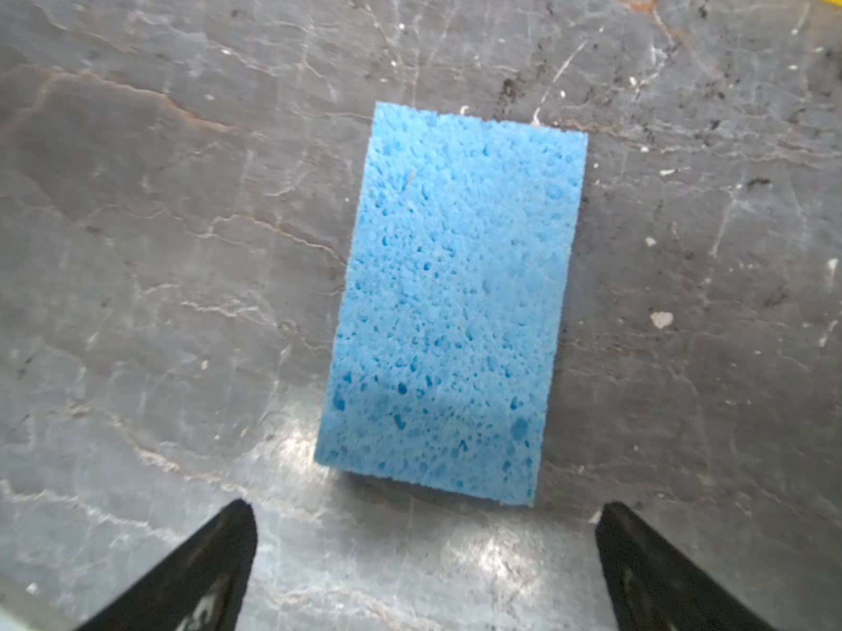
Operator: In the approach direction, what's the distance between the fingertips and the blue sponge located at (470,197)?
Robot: About 6.3 centimeters.
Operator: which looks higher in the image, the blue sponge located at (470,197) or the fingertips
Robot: The blue sponge located at (470,197).
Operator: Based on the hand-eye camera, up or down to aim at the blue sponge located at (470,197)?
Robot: Up.
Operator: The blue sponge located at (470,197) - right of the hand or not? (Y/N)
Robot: Y.
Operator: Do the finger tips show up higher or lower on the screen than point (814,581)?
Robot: Higher.
